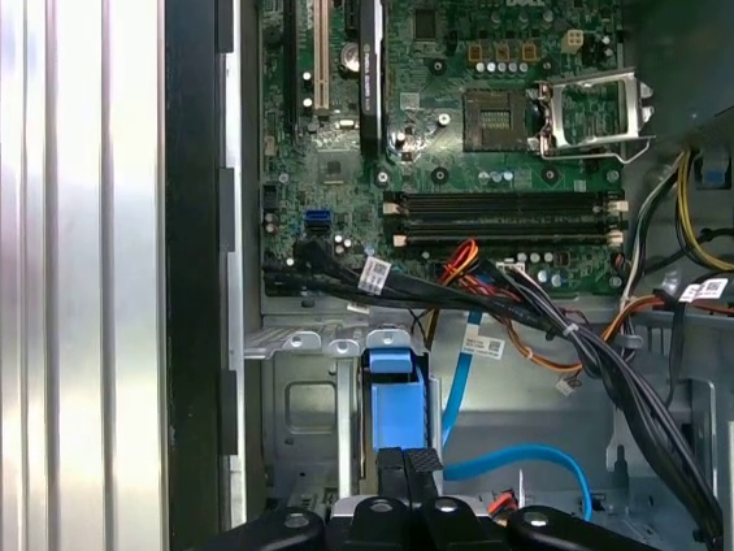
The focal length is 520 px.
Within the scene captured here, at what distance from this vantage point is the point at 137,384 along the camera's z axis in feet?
1.190

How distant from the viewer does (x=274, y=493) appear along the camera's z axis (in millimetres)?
355

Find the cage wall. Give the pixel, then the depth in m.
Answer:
(300, 411), 0.357 m

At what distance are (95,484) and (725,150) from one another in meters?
0.499

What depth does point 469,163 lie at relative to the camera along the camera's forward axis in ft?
1.140

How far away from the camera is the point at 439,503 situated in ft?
0.387

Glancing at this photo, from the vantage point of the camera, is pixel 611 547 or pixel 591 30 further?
pixel 591 30

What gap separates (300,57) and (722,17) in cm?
24.2

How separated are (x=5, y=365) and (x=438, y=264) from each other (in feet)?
1.018

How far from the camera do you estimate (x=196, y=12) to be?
189 mm

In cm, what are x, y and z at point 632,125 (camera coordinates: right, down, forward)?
(16.8, -9.5, 32.3)

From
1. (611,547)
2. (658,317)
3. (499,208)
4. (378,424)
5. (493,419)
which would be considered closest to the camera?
(611,547)

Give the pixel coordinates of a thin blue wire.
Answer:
[520,456]

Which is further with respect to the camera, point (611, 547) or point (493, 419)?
point (493, 419)

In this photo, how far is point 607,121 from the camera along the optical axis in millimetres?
347

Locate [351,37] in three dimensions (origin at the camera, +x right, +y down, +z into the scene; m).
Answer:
(-0.010, -0.160, 0.345)

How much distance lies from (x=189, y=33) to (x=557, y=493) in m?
0.358

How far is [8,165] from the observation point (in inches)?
14.24

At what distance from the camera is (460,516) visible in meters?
0.110
